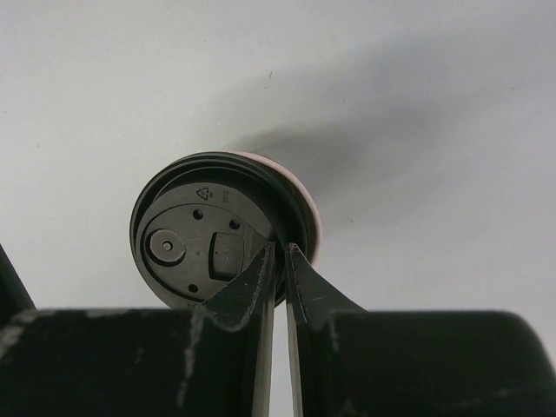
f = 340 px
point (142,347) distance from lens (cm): 3.2
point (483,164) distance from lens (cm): 24.8
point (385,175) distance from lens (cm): 25.3
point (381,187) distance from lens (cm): 25.6
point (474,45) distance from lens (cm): 22.6
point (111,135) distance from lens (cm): 25.3
